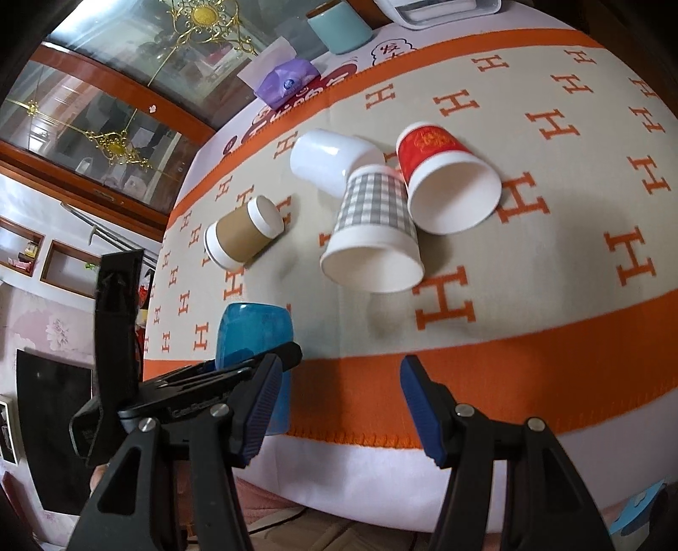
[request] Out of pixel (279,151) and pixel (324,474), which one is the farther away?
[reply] pixel (279,151)
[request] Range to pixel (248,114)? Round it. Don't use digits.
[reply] twenty-two inches
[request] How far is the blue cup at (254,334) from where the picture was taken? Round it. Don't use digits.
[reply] seven inches
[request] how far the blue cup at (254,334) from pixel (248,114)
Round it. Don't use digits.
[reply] twenty-six inches
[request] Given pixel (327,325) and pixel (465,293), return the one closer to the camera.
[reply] pixel (465,293)
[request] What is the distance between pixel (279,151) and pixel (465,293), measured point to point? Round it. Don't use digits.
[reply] fourteen inches
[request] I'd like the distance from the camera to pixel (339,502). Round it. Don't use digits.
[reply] seven inches
